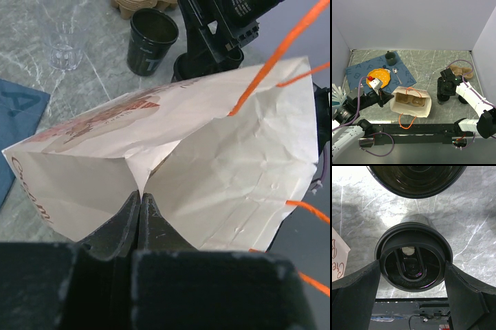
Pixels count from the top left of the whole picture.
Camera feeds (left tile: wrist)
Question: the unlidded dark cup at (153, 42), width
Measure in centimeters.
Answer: I'd say 7 cm.

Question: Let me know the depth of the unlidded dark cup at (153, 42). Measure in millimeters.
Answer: I'd estimate 456 mm.

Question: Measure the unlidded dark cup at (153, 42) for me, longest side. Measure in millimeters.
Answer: Maybe 117 mm.

